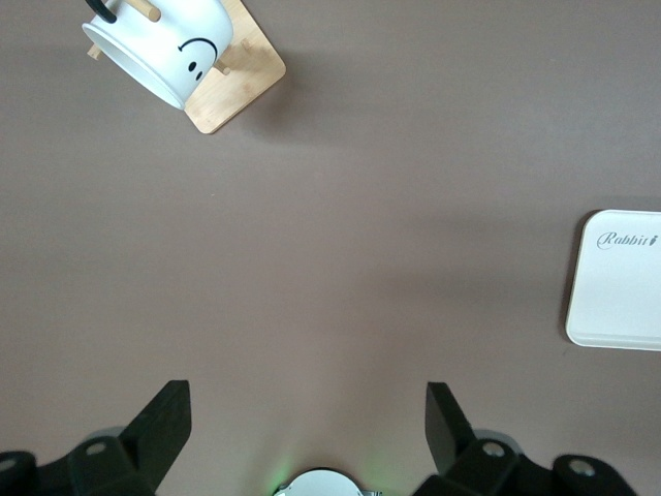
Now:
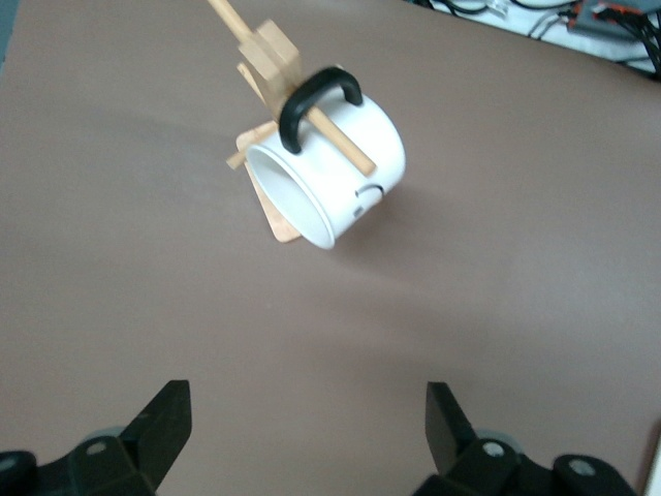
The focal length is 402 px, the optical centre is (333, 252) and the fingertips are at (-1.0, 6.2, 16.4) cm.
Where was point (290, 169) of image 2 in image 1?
[112, 38]
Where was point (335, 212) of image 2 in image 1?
[164, 70]
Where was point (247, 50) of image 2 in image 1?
out of view
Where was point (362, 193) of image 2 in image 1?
[186, 47]
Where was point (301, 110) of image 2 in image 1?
out of view
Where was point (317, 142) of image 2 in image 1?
[126, 6]
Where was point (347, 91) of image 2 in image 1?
out of view
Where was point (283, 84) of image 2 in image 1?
out of view
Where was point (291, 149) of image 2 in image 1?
[107, 19]
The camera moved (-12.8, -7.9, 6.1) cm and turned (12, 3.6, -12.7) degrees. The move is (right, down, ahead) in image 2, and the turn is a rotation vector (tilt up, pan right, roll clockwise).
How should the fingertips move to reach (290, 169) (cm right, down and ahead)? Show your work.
Same point in image 1: (112, 38)
Lens distortion: small
Without the rotation = (112, 38) rotated by (-12, -3.6, 12.7) degrees = (142, 89)
Parallax in x = 142 - 290 = -148 px
Pixels from centre = 142 - 333 = -191 px
Depth = (focal length × move right - pixels from centre × move ahead) / parallax = (402 × (-12.8) - (-191) × 6.1) / (-148) = (-5145.6 - (-1165.1)) / (-148) = -3980.5 / (-148) = 26.9 cm
Right of the camera = (x - centre x) × depth / focal length = (290 - 333) × 26.9 / 402 = -2.9 cm
Down from the camera = (y - centre y) × depth / focal length = (169 - 252) × 26.9 / 402 = -5.6 cm
Offset = (right, down, depth) - fingertips = (-2.9, -5.6, 26.9) - (-1.0, 6.2, 16.4) = (-1.9, -11.8, 10.5) cm
Between the fingers? no
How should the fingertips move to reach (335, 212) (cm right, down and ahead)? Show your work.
Same point in image 1: (164, 70)
Lens distortion: small
Without the rotation = (164, 70) rotated by (-12, -3.6, 12.7) degrees = (181, 128)
Parallax in x = 181 - 335 = -154 px
Pixels from centre = 181 - 333 = -152 px
Depth = (focal length × move right - pixels from centre × move ahead) / parallax = (402 × (-12.8) - (-152) × 6.1) / (-154) = (-5145.6 - (-927.2)) / (-154) = -4218.4 / (-154) = 27.4 cm
Right of the camera = (x - centre x) × depth / focal length = (335 - 333) × 27.4 / 402 = 0.1 cm
Down from the camera = (y - centre y) × depth / focal length = (212 - 252) × 27.4 / 402 = -2.7 cm
Offset = (right, down, depth) - fingertips = (0.1, -2.7, 27.4) - (-1.0, 6.2, 16.4) = (1.1, -8.9, 11.0) cm
Between the fingers? no
